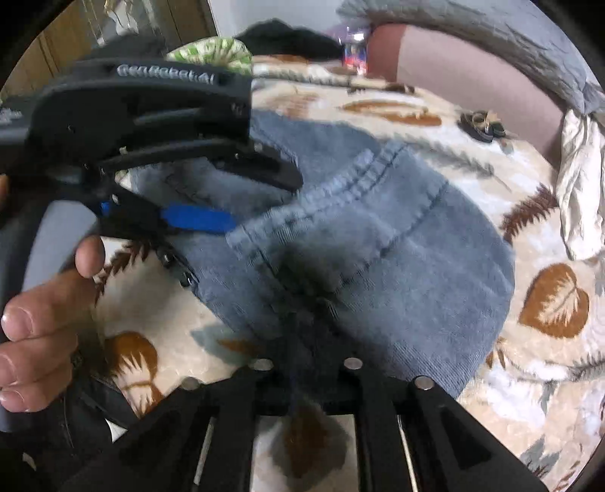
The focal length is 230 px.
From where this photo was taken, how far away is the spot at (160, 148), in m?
0.081 metres

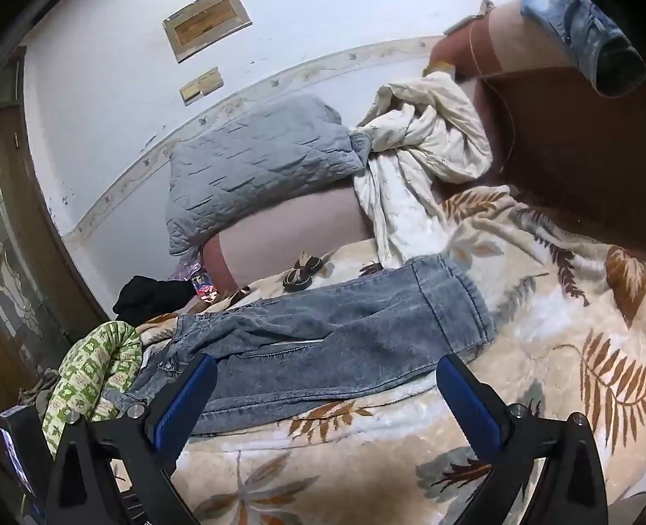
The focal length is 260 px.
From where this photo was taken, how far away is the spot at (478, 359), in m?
0.251 metres

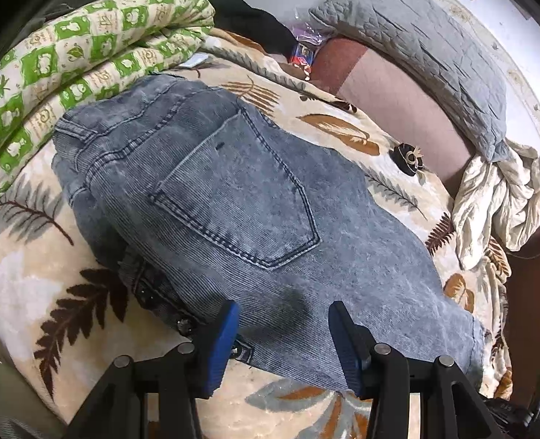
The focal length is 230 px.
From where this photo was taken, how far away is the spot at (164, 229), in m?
0.131 metres

